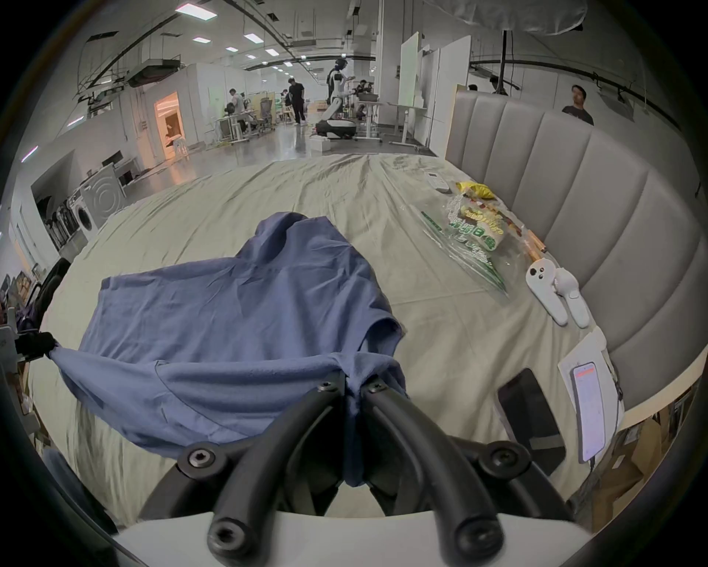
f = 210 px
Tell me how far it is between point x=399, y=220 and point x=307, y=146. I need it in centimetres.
334.9 centimetres.

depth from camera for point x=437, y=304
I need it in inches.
11.2 inches.

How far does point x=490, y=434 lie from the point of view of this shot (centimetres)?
16.3 centimetres.

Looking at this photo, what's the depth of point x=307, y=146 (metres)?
2.886 metres.

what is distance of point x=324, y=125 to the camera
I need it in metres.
2.946 metres.

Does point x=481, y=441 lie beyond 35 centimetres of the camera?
No.

